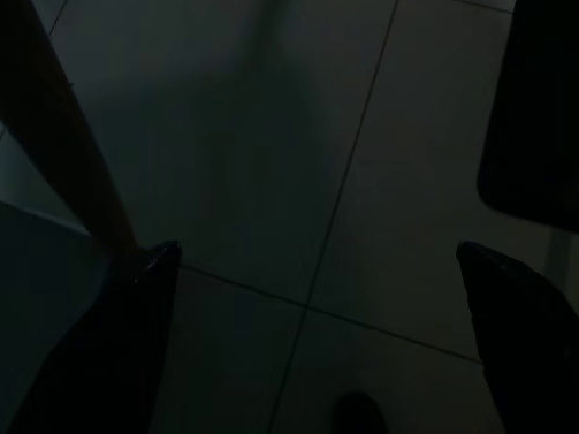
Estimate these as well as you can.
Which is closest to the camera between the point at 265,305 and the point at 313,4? the point at 265,305
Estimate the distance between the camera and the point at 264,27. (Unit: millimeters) 804 millimetres
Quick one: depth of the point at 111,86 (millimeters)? 793 millimetres
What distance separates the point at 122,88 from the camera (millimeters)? 792 millimetres
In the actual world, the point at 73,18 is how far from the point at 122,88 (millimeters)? 169 millimetres
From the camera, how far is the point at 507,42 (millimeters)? 773 millimetres
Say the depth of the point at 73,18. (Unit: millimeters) 814 millimetres
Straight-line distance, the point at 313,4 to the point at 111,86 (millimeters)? 386 millimetres
